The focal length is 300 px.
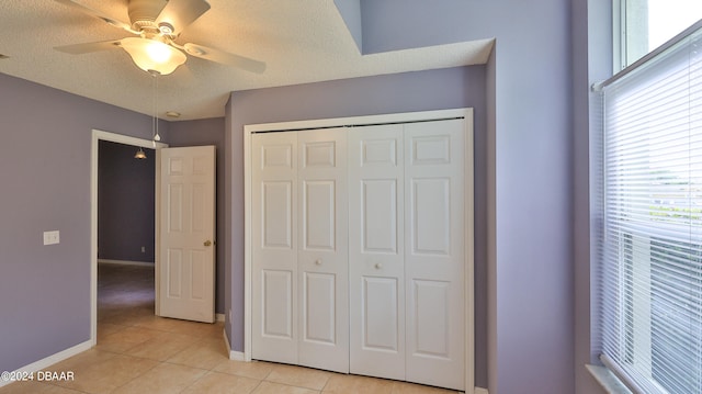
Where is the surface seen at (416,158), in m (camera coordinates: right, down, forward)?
(0.51, -0.30, 2.33)

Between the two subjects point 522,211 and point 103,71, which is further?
point 103,71

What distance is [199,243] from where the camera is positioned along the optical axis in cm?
357

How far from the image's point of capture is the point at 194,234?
3.58 meters

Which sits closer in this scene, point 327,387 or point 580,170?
point 580,170

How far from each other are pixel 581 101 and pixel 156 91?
3358 mm

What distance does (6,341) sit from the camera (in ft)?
7.80

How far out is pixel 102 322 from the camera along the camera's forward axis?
3.57 m

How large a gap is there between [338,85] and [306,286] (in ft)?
5.79

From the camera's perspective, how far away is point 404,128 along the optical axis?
2354 mm

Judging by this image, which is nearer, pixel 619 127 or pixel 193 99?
pixel 619 127

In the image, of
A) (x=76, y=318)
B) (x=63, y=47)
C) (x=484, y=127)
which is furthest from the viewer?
(x=76, y=318)

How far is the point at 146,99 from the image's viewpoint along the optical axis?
9.86 ft

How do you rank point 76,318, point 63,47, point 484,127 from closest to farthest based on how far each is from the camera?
point 63,47 → point 484,127 → point 76,318

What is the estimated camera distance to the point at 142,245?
645cm

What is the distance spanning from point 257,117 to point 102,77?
49.3 inches

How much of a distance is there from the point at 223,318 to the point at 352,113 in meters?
2.93

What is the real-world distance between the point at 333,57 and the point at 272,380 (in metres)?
2.57

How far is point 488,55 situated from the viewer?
6.81ft

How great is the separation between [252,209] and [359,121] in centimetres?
125

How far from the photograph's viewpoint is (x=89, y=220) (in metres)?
2.98

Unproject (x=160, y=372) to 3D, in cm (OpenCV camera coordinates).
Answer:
(-162, 150, 254)

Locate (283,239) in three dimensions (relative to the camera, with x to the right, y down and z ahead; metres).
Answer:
(-0.60, 0.38, 2.66)
